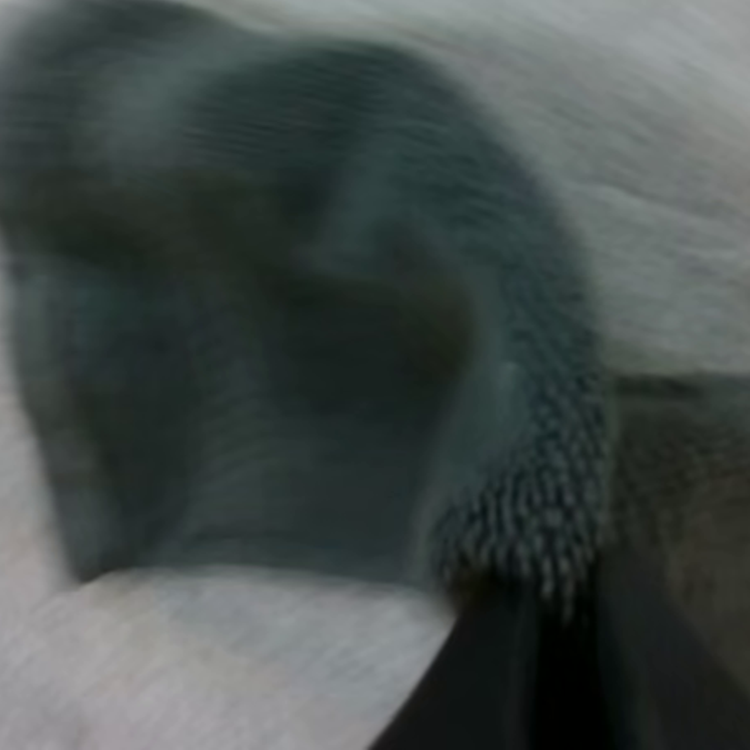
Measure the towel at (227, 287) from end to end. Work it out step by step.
True size ≈ 16.3 cm
Edge pixels: (8, 280), (589, 301)
Apparent size = √((589 − 8)² + (301 − 280)²) = 581 px
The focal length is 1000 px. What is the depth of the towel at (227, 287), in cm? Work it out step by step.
Depth = focal length × true size / apparent size = 1000 × 16.3 / 581 = 28.1 cm
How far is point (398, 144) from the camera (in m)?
0.256
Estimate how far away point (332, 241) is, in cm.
25.9
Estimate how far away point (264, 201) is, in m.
0.262
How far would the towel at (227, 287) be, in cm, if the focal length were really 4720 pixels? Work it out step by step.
Depth = focal length × true size / apparent size = 4720 × 16.3 / 581 = 132.4 cm
